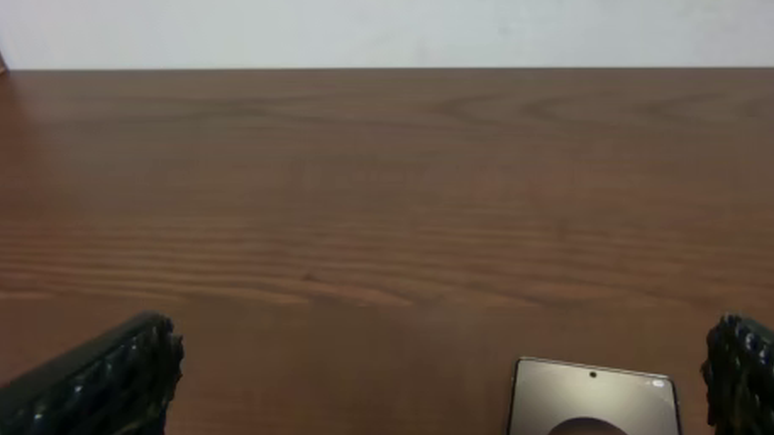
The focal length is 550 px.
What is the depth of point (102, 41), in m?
0.629
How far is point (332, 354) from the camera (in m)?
0.295
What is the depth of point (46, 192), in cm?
43.6
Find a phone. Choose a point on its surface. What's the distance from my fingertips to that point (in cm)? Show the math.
Where the fingertips would meet: at (442, 346), depth ~ 9.5 cm
Phone: at (588, 410), depth ~ 25.3 cm
Forward = object depth - fingertip depth = 25.3 - 9.5 = 15.8 cm
Right of the fingertips ~ 6.6 cm
Down from the fingertips ~ 8.6 cm
Straight-line distance = sqrt(forward**2 + right**2 + down**2) = sqrt(15.8**2 + 6.6**2 + 8.6**2) = 19.2 cm
